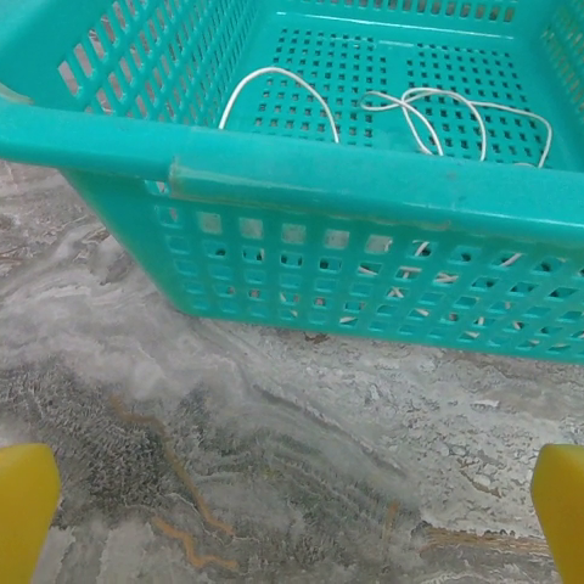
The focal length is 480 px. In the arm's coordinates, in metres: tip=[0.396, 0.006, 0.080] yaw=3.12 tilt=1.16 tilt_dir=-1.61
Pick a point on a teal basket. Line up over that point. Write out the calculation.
Teal basket: at (88, 116)
Where the gripper would land: (283, 549)
Gap right in the image ≈ -0.041 m
Gap up in the image ≈ 0.048 m
Image right, in the arm's axes = (cos(yaw), sin(yaw)) = (cos(3.12), sin(3.12)) = (-1.000, 0.022)
Image up, in the arm's axes = (-sin(yaw), cos(yaw)) = (-0.022, -1.000)
Move = gap right × image right + gap up × image up = -0.041 × (-1.000, 0.022) + 0.048 × (-0.022, -1.000) = (0.040, -0.049) m
Goal = tip + move = (0.396, 0.006) + (0.040, -0.049) = (0.436, -0.043) m
Distance to move = √(0.040² + (-0.049)²) = 0.063 m
Lined up to begin with (within 0.02 m)? 0.063 ≥ 0.02, so no
